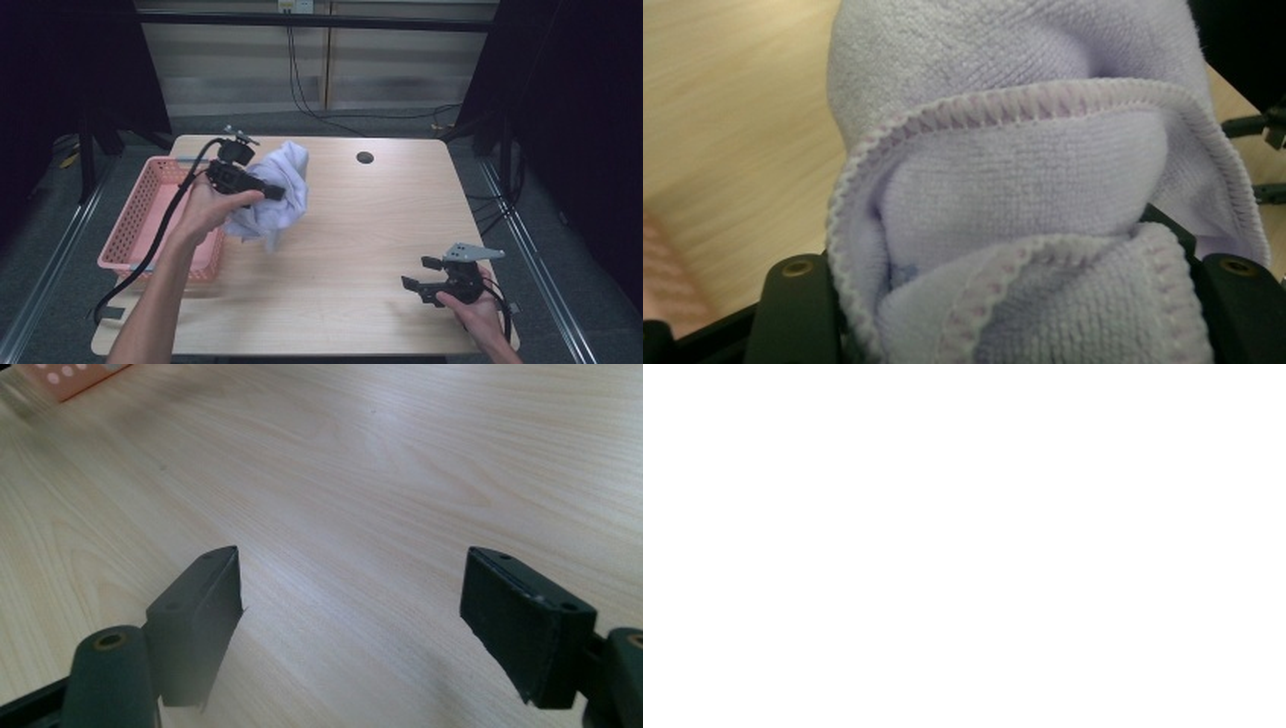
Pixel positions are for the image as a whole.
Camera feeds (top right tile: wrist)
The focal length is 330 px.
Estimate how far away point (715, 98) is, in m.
0.27
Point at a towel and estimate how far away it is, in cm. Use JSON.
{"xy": [1022, 189], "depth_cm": 6.6}
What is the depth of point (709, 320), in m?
0.21
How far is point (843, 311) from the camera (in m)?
0.07
